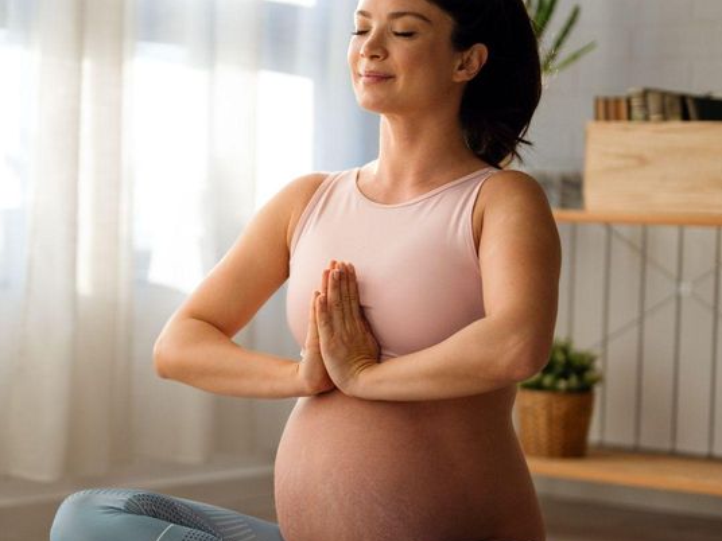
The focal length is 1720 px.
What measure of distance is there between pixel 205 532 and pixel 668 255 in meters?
2.00

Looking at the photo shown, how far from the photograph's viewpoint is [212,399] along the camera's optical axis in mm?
3765

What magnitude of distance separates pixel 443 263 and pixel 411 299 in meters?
0.06

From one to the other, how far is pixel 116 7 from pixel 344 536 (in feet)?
5.56

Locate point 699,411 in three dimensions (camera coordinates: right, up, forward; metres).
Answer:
(0.76, -0.32, 3.89)

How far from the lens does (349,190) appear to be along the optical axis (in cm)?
226

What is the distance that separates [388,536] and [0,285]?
1.51 m

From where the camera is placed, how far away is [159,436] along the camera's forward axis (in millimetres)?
3694

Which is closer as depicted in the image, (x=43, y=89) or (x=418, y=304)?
(x=418, y=304)

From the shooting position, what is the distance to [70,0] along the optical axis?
3400 millimetres

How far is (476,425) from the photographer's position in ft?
6.94

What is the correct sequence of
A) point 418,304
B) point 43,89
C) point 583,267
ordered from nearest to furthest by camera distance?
point 418,304 → point 43,89 → point 583,267

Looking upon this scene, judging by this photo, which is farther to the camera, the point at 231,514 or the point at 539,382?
the point at 539,382

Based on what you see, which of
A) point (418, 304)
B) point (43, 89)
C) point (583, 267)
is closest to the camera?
point (418, 304)

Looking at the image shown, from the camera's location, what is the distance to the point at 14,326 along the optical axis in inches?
132

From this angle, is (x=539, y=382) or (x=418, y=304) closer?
(x=418, y=304)

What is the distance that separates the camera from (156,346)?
2236mm

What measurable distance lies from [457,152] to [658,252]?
1826mm

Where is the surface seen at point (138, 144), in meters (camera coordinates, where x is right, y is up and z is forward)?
(-0.47, 0.27, 3.62)

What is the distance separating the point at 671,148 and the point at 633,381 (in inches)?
31.8

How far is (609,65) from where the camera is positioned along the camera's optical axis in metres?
4.07

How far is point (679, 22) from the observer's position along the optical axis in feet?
13.0

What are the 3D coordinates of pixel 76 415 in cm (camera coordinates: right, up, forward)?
(-58, -30, 349)
